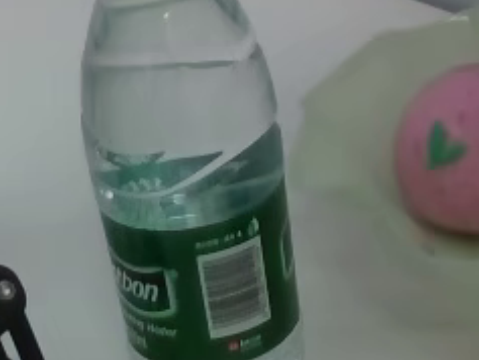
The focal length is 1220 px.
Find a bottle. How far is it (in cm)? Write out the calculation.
Position in the image: (178, 98)
Endpoints: (89, 157), (278, 125)
Span in the image = sqrt((278 - 89)^2 + (157 - 125)^2) = 192 px
Actual span ≈ 5.7 cm
Depth = focal length * actual span / span in the image = 1220 * 5.7 / 192 = 36.2 cm
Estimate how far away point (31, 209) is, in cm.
57.6
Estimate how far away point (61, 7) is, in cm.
79.5
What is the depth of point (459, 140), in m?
0.45
